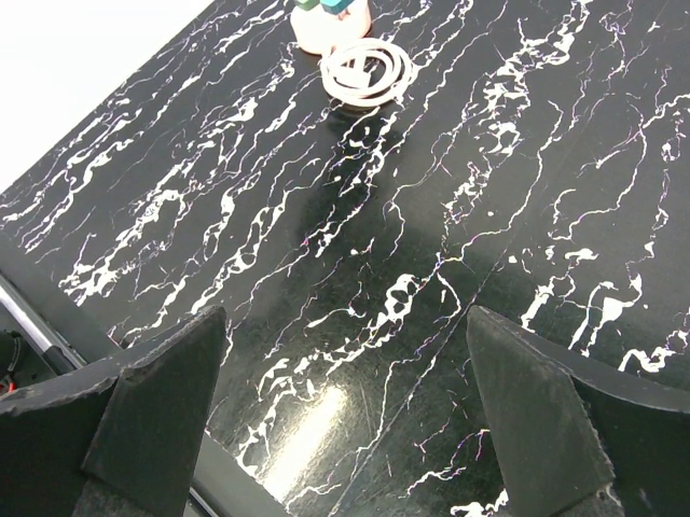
So which is further, pixel [396, 30] or pixel [474, 176]?
pixel [396, 30]
How far back from the lens is pixel [569, 96]?
16.3 inches
how far past pixel [636, 162] is pixel [61, 32], depth-wise
8.3 inches
Looking from the camera, how much further away is pixel [247, 68] than pixel [244, 349]?
7.6 inches
Compute the norm of the vector from pixel [636, 162] to pixel [244, 349].
14.9 inches
Give me the direct distance from pixel [569, 96] to pixel [396, 30].
9.1 inches
